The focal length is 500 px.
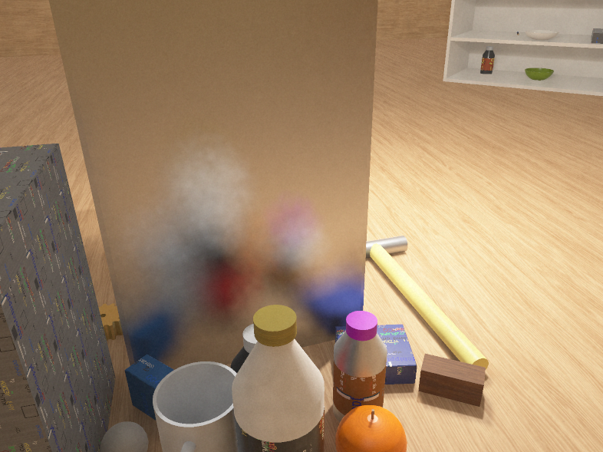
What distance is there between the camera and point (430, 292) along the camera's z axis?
0.727m

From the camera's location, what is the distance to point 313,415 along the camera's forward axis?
0.357 metres

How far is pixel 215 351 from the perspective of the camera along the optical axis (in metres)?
0.587

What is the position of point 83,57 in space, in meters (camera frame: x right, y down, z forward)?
(-0.181, -0.140, 0.415)

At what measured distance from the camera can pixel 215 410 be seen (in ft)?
1.545

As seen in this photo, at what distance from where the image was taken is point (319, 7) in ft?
1.498

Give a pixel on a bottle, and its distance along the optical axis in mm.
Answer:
[358,365], 475 mm

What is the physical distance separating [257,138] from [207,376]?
229 mm

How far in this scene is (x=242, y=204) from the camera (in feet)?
1.695

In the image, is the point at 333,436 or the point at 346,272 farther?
the point at 346,272

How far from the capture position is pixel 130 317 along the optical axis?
533mm

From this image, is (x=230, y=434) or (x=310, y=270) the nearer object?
(x=230, y=434)

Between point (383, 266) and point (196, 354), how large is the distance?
318mm

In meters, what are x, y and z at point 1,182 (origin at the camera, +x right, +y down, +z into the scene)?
(-0.221, -0.032, 0.370)

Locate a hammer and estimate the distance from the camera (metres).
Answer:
[422,300], 0.669 metres

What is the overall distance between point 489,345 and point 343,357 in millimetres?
239

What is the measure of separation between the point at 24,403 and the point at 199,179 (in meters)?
0.244

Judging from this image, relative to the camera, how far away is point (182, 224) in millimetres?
506

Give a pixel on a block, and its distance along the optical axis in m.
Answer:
(452, 379), 0.533 m

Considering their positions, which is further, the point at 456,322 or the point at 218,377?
the point at 456,322
